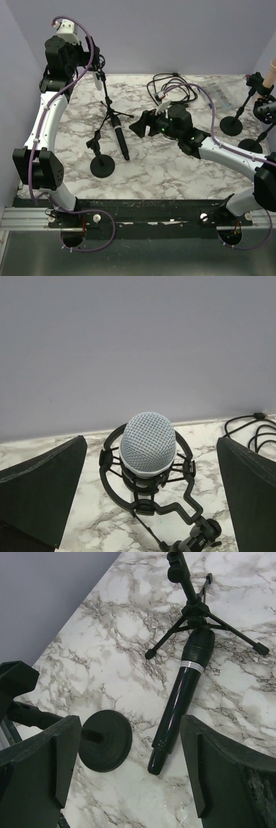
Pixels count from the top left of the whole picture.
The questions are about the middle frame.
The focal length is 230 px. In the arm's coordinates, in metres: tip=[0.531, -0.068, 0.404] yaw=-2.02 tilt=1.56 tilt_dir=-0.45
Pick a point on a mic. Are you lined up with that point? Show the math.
Mic: pixel (147, 443)
Spot straight below the gripper: (148, 466)
Offset right in the picture ≈ -0.003 m
Offset up in the picture ≈ 0.010 m
Picture right, in the arm's axes = (cos(yaw), sin(yaw)) = (cos(-2.02), sin(-2.02)) = (-0.434, -0.901)
Picture up, in the arm's axes = (-sin(yaw), cos(yaw)) = (0.901, -0.434)
Move = offset right · picture right + offset up · picture up = -0.003 · (-0.434, -0.901) + 0.010 · (0.901, -0.434) = (0.010, -0.002) m
New position = tip + move = (0.531, -0.068) + (0.010, -0.002) = (0.541, -0.070) m
Distance to move = √(0.010² + (-0.002)²) = 0.010 m
Lined up (within 0.02 m)? 0.010 < 0.02, so yes
